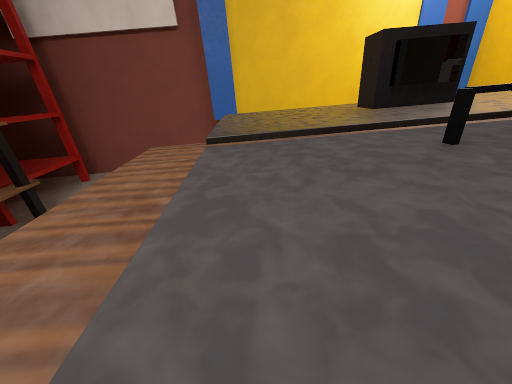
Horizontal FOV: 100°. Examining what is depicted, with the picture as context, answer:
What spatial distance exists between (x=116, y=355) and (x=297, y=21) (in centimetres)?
363.0

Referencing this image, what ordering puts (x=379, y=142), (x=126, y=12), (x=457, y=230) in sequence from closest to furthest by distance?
1. (x=457, y=230)
2. (x=379, y=142)
3. (x=126, y=12)

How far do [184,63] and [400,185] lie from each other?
135.35 inches

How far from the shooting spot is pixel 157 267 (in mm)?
241

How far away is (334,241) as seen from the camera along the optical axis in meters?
0.257

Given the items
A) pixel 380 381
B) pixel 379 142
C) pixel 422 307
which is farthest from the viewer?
pixel 379 142

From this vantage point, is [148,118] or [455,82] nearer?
[455,82]

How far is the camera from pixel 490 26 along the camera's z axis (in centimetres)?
290.5

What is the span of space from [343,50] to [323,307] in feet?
12.099

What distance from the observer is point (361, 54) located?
302.7 cm

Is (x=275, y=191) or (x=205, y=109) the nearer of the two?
(x=275, y=191)

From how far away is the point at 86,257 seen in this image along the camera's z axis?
0.965 ft

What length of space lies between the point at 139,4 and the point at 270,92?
1.945 m

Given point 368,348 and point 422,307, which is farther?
point 422,307

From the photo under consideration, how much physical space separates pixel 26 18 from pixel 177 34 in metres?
1.819

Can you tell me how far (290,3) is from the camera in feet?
8.999

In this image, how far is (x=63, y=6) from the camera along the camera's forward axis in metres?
2.637

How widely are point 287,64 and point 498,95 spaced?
7.528ft

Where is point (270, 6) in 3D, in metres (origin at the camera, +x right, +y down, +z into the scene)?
(0.186, -2.381, 2.745)

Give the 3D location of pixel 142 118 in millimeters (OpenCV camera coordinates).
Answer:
(-1748, -1132, 3294)

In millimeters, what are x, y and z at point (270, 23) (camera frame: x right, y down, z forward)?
(191, -2222, 2820)

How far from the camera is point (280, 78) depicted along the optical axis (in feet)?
10.173

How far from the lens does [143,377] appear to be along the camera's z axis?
14.6 cm
